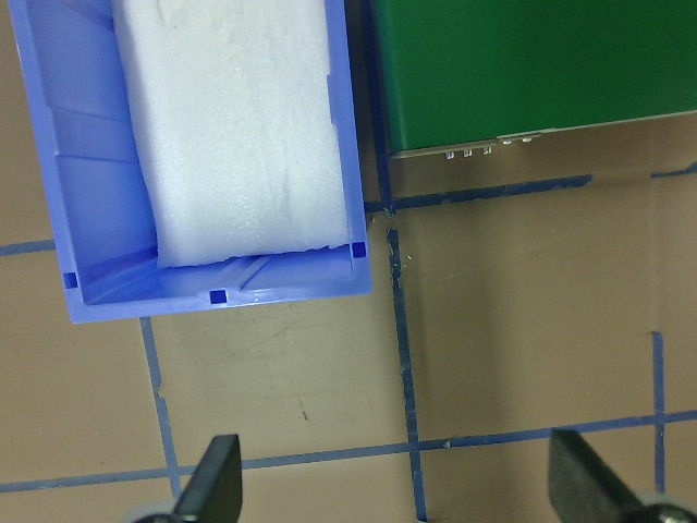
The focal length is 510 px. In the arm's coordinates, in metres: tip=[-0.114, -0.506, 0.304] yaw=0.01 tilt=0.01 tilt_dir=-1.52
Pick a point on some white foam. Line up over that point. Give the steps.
White foam: pixel (235, 133)
Where the gripper would land: (367, 284)
Gap right in the picture: about -0.103 m
Gap up in the picture: about 0.133 m
Picture right, in the arm's axes = (cos(yaw), sin(yaw)) = (cos(0.01), sin(0.01)) = (1.000, 0.010)
Picture up, in the arm's axes = (-sin(yaw), cos(yaw)) = (-0.010, 1.000)
Move = gap right * picture right + gap up * picture up = -0.103 * (1.000, 0.010) + 0.133 * (-0.010, 1.000) = (-0.104, 0.132) m
Target = tip + move = (-0.114, -0.506) + (-0.104, 0.132) = (-0.218, -0.374) m
Length of the move = sqrt((-0.104)^2 + 0.132^2) = 0.168 m
Already lined up (within 0.02 m)? 0.168 >= 0.02, so no
